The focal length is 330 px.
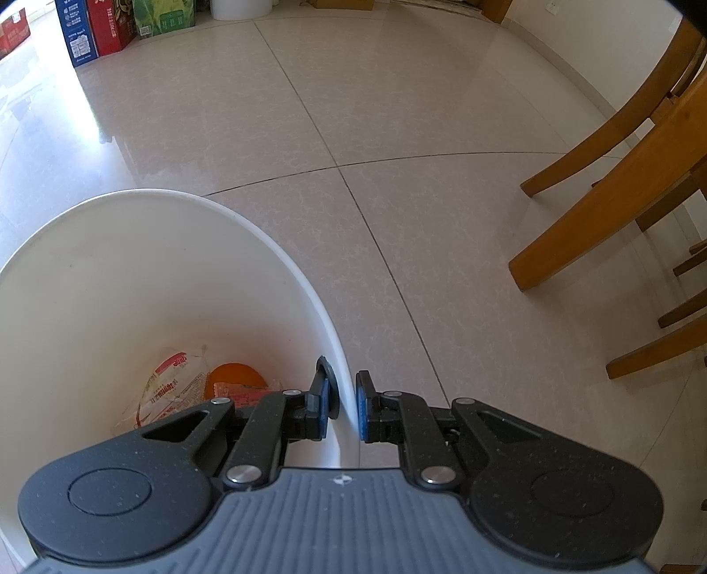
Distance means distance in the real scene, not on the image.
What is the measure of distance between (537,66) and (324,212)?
1425 millimetres

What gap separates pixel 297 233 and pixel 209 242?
0.309 metres

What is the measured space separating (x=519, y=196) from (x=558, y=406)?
418 millimetres

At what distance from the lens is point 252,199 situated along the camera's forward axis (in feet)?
1.514

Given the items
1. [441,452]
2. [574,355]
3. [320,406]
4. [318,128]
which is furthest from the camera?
[318,128]

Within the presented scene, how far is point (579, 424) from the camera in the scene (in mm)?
430

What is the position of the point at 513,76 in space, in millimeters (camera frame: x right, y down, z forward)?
(601, -843, 867)

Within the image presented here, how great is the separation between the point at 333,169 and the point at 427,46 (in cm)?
75.5

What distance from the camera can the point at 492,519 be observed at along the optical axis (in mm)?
42

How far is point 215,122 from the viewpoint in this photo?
0.512 meters

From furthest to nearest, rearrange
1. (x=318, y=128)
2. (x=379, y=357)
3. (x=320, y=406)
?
(x=318, y=128) → (x=379, y=357) → (x=320, y=406)

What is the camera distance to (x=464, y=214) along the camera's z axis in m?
0.528

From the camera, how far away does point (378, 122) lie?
0.580 metres

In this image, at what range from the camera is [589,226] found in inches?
13.24

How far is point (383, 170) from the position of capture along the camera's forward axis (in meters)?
0.529

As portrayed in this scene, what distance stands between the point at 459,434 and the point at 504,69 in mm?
1316

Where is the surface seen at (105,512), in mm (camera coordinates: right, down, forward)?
(-43, 36, 37)

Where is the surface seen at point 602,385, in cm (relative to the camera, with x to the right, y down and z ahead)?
(47.7, 15.0, 46.8)

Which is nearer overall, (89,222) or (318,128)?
(89,222)

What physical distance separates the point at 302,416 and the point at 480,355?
402 mm

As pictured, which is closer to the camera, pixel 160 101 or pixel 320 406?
pixel 320 406

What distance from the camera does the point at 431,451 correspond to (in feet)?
0.213
